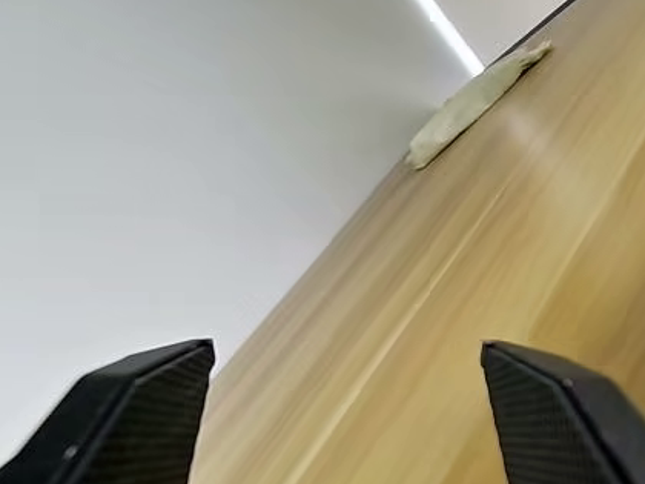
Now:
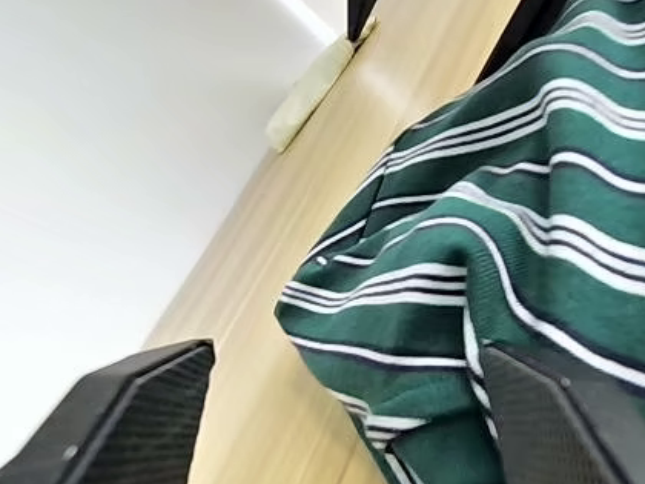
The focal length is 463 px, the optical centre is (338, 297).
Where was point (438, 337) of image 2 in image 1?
out of view
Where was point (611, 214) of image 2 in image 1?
out of view
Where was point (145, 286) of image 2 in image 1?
[280, 279]
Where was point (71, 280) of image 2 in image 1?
[219, 262]
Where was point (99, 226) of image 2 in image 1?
[251, 216]
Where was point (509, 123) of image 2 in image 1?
out of view
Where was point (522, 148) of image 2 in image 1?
out of view
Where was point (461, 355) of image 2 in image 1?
out of view
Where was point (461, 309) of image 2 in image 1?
out of view
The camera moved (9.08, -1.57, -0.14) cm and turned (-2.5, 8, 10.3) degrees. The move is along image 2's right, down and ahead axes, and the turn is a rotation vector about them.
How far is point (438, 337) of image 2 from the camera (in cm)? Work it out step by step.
In image 1: out of view, so can't triangulate
Depth ~ 12.2 cm
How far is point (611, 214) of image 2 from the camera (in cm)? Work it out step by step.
In image 1: out of view, so can't triangulate
Depth ~ 10.4 cm
